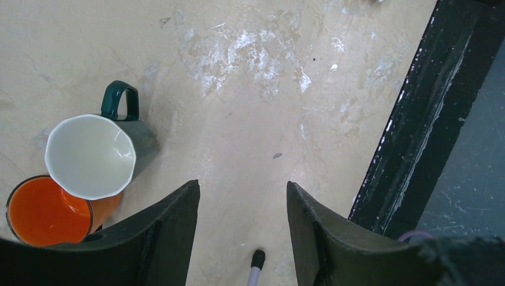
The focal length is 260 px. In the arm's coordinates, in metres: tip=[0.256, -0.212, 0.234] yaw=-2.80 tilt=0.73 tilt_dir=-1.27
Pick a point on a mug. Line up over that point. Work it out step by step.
Mug: at (102, 148)
Where the gripper would land: (243, 145)
Offset right in the picture: about -0.165 m
Offset up in the picture: about 0.002 m
Picture right, in the arm's axes = (cos(yaw), sin(yaw)) = (cos(-2.80), sin(-2.80)) = (-0.942, -0.335)
Picture up, in the arm's axes = (-sin(yaw), cos(yaw)) = (0.335, -0.942)
Move = offset right * picture right + offset up * picture up = -0.165 * (-0.942, -0.335) + 0.002 * (0.335, -0.942) = (0.156, 0.053) m
Goal = tip + move = (0.256, -0.212) + (0.156, 0.053) = (0.412, -0.159) m
Length of the move = sqrt(0.156^2 + 0.053^2) = 0.165 m
Lined up already (within 0.02 m)? 0.165 >= 0.02, so no
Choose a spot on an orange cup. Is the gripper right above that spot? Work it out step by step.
Orange cup: at (53, 217)
Where the gripper would land: (243, 145)
Offset right in the picture: about -0.235 m
Offset up in the picture: about -0.086 m
Picture right, in the arm's axes = (cos(yaw), sin(yaw)) = (cos(-2.80), sin(-2.80)) = (-0.942, -0.335)
Picture up, in the arm's axes = (-sin(yaw), cos(yaw)) = (0.335, -0.942)
Move = offset right * picture right + offset up * picture up = -0.235 * (-0.942, -0.335) + (-0.086) * (0.335, -0.942) = (0.193, 0.160) m
Goal = tip + move = (0.256, -0.212) + (0.193, 0.160) = (0.449, -0.052) m
Length of the move = sqrt(0.193^2 + 0.160^2) = 0.251 m
Lined up (within 0.02 m)? 0.251 >= 0.02, so no
